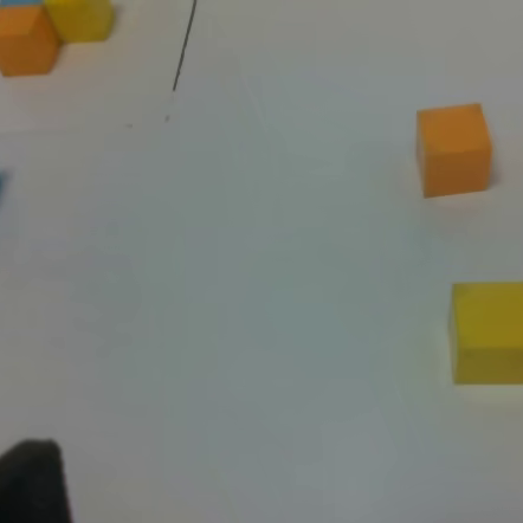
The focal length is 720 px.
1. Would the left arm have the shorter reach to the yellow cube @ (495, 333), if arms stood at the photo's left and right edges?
no
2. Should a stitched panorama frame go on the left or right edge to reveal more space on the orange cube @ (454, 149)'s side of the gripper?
right
